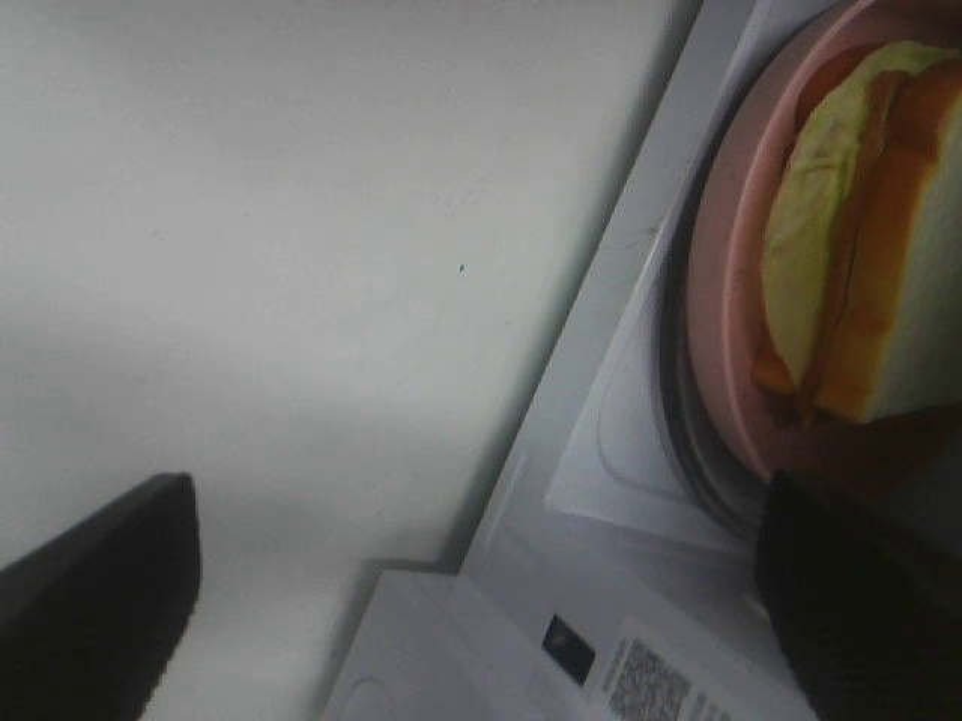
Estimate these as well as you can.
Operator: If the camera pans steadily, which direction, right or left, keeps the pink plate at (863, 458) in view the longest?
Robot: Right.
Operator: If only the left half of the picture were kept, would the sandwich be cropped out?
Robot: Yes.
